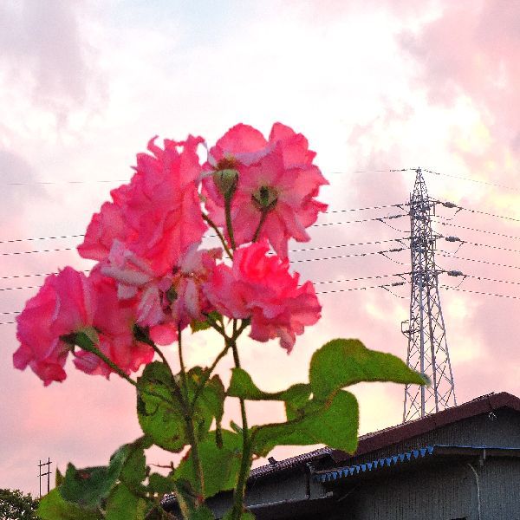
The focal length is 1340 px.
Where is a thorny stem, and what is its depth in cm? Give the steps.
Position in the image: (245, 443)
Edge pixels: (235, 320), (240, 517)
Apparent span = √((240 − 235)² + (517 − 320)²) = 197 px
True span ≈ 12.6 cm
Depth = focal length × true span / apparent span = 1340 × 12.6 / 197 = 85.7 cm
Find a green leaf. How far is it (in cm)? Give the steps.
Position in the image: (355, 367)
Edge pixels: (310, 367), (426, 380)
Apparent span = √((426 − 310)² + (380 − 367)²) = 117 px
True span ≈ 7.3 cm
Depth = focal length × true span / apparent span = 1340 × 7.3 / 117 = 83.6 cm
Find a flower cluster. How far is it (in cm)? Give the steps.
Position in the image: (175, 256)
Edge pixels: (16, 365), (315, 167)
Apparent span = √((315 − 16)² + (365 − 167)²) = 359 px
True span ≈ 23.1 cm
Depth = focal length × true span / apparent span = 1340 × 23.1 / 359 = 86.2 cm
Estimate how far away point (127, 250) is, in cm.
83.8
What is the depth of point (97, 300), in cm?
86.7
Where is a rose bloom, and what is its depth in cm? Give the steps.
Position in the image: (152, 209)
Edge pixels: (104, 259), (201, 138)
Apparent span = √((201 − 104)² + (259 − 138)²) = 155 px
True span ≈ 9.9 cm
Depth = focal length × true span / apparent span = 1340 × 9.9 / 155 = 85.6 cm
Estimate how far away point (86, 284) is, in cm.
86.5
